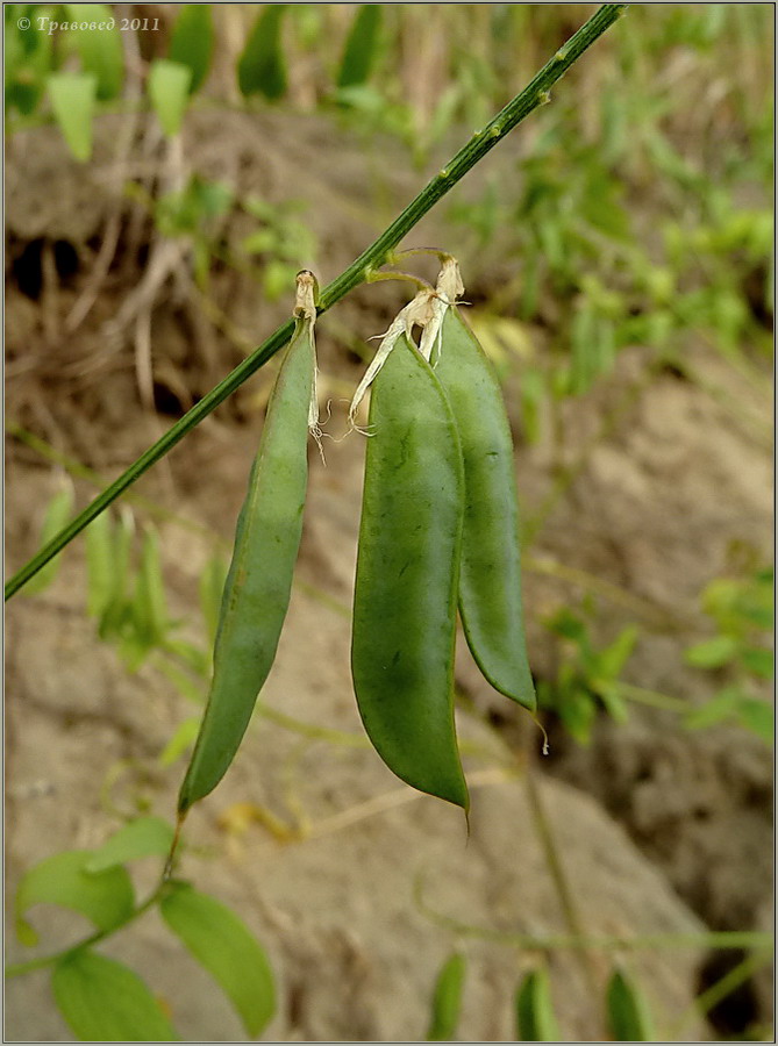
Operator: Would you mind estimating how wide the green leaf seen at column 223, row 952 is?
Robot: 0.5 cm
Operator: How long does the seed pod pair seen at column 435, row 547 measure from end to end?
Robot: 3.2 cm
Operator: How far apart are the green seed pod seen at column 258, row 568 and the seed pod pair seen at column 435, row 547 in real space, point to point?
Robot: 1.1 cm
